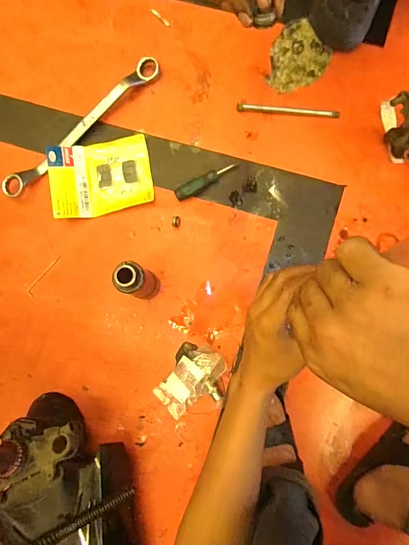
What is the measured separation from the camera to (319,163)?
69.4cm

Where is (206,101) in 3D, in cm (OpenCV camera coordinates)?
(0.4, -34.8, 72.5)

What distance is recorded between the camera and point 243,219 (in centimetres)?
68.9

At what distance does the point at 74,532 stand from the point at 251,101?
2.668ft

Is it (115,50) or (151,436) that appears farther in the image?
(115,50)

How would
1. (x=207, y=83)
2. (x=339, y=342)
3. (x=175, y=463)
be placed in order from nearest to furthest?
(x=339, y=342), (x=175, y=463), (x=207, y=83)

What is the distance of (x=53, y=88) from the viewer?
765mm

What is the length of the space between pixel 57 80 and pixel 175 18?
0.282 meters

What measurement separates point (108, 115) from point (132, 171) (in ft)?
0.419

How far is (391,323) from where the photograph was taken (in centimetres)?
18.6

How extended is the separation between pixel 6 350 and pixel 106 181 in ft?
1.256

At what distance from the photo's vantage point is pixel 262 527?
17.46 inches

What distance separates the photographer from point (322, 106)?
2.338 ft

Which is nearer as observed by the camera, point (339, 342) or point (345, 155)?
point (339, 342)

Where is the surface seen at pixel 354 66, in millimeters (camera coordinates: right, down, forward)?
(307, -422, 728)

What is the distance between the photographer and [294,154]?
0.701m

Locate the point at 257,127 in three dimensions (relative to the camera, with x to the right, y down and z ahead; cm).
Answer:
(10.6, -29.1, 71.5)

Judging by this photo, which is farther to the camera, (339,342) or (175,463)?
(175,463)

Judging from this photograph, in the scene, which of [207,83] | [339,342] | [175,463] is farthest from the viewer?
[207,83]

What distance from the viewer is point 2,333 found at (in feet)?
2.276

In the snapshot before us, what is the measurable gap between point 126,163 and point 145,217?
11.9 cm

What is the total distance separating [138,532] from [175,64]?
904 millimetres

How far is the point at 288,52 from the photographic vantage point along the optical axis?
751 mm
